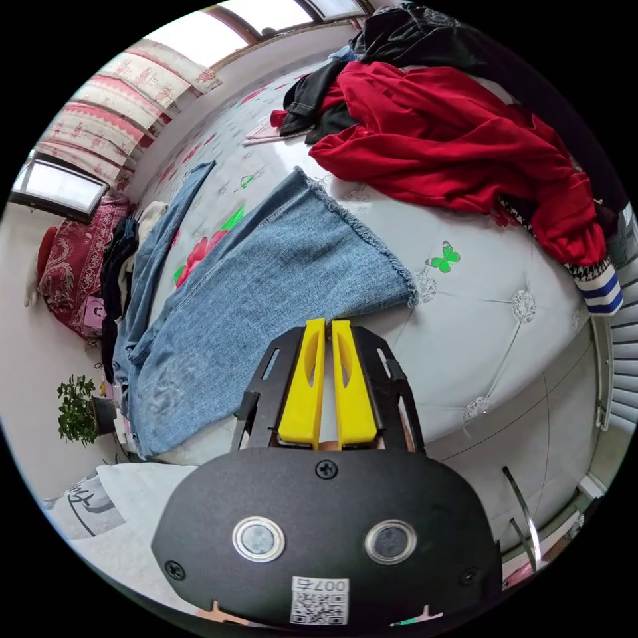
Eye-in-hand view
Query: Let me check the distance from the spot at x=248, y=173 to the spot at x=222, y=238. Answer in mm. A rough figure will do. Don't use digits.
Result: two hundred one millimetres
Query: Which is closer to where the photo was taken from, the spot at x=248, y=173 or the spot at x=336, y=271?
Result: the spot at x=336, y=271
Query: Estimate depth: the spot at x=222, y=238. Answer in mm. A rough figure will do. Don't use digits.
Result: two hundred eighty-six millimetres
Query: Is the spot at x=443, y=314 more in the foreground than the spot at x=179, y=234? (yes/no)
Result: yes
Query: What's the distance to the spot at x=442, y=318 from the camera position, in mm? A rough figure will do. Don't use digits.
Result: one hundred sixty-seven millimetres
